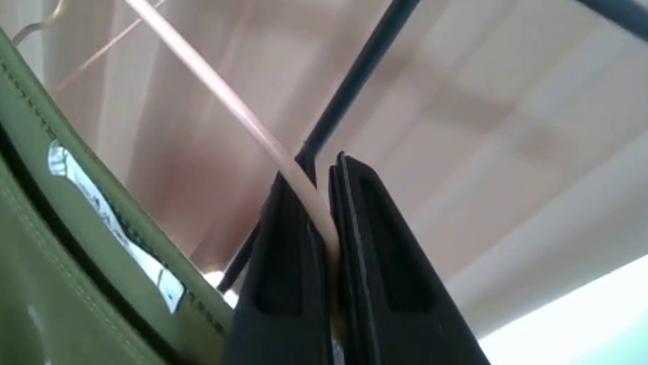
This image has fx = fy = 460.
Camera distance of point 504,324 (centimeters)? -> 107.5 centimeters
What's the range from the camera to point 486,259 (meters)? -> 0.966 meters
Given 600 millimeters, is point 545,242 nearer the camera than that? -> no
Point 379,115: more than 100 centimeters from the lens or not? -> no
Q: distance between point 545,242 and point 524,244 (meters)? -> 0.038 meters
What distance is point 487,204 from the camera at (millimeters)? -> 872 millimeters
